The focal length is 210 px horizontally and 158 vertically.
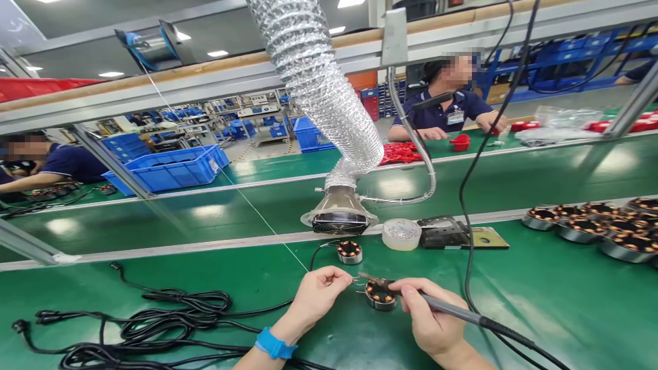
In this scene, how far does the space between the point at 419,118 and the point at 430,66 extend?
0.32 m

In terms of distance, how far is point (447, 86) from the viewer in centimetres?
122.2

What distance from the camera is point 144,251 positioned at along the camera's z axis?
23.60 inches

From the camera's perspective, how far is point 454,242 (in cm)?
50.3

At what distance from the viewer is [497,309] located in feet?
1.17

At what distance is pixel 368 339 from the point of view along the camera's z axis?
12.77 inches

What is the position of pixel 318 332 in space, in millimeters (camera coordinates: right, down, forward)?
(-18, 330, 344)

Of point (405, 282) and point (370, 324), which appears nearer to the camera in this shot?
point (405, 282)

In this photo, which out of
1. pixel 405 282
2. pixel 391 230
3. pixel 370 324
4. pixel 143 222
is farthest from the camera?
pixel 143 222

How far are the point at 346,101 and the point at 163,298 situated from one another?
2.011 ft

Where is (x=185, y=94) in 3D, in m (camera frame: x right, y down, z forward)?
(-0.234, -0.196, 0.331)

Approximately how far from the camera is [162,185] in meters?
1.00

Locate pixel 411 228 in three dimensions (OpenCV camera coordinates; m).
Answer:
(0.196, 0.140, 0.521)

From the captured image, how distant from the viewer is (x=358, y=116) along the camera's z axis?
33.6 cm

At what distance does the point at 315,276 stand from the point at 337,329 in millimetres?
123

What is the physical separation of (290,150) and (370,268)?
340.1cm

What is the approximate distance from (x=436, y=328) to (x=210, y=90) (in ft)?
1.73

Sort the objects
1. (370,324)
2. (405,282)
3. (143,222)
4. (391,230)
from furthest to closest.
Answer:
(143,222)
(391,230)
(370,324)
(405,282)

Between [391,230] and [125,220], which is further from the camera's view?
[125,220]

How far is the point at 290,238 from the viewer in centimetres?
59.0

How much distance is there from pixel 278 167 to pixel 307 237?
2.262 ft

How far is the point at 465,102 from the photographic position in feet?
4.25
